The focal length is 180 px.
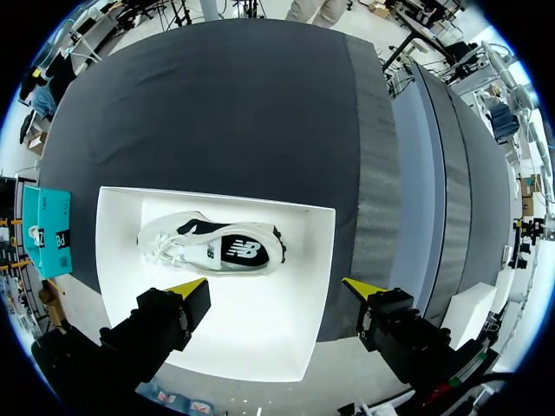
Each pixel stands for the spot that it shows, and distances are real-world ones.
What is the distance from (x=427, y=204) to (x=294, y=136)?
0.534 m

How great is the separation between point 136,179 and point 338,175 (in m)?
0.466

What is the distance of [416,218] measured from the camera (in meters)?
0.523

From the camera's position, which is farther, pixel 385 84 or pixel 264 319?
pixel 385 84

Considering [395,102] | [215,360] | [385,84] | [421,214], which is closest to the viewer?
[215,360]

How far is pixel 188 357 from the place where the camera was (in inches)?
9.63

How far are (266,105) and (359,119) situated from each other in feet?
0.747

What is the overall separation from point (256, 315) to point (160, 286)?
22.8cm

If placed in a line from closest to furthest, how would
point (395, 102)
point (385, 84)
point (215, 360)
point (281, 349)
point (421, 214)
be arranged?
point (215, 360) < point (281, 349) < point (385, 84) < point (421, 214) < point (395, 102)

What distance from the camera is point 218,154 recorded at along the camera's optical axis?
353mm

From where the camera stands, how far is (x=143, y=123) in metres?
0.339

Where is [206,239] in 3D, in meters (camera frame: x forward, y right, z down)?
(0.260, -0.104, 0.041)

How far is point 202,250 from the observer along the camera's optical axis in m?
0.264

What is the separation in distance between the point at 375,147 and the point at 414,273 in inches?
18.33

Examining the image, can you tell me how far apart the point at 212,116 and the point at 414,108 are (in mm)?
807

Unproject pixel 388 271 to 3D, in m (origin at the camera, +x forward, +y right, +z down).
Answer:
(0.381, 0.284, 0.149)

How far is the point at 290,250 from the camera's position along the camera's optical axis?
0.357 m

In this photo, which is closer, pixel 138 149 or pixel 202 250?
pixel 202 250

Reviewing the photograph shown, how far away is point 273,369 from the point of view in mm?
249

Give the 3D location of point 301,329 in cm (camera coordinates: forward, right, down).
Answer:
(28.6, 4.6, 21.6)

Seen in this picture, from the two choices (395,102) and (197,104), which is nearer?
(197,104)

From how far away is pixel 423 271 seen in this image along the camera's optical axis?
0.464 meters

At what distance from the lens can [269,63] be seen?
36.3 cm
